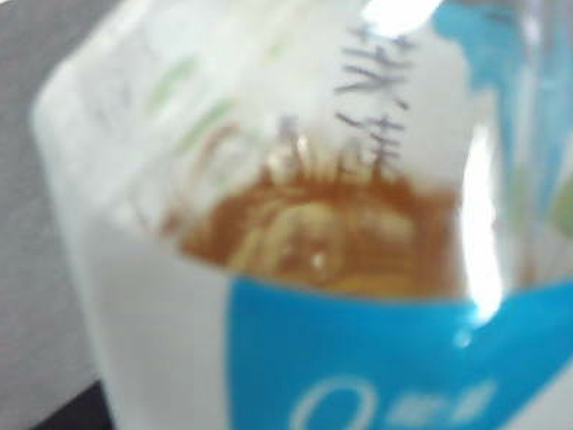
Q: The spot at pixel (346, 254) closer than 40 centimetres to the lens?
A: Yes.
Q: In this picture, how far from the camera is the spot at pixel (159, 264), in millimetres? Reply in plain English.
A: From where the picture was taken, the spot at pixel (159, 264) is about 104 millimetres away.
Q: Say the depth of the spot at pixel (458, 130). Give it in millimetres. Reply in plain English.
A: The distance between the lens and the spot at pixel (458, 130) is 243 millimetres.
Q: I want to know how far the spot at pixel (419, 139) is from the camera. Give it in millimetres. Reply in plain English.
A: Relative to the camera, the spot at pixel (419, 139) sits at a depth of 239 millimetres.
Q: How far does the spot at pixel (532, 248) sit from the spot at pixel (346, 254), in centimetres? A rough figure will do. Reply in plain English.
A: In the real scene, the spot at pixel (346, 254) and the spot at pixel (532, 248) are separated by 6 centimetres, point to point.
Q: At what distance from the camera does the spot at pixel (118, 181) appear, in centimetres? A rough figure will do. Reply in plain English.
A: The camera is separated from the spot at pixel (118, 181) by 26 centimetres.
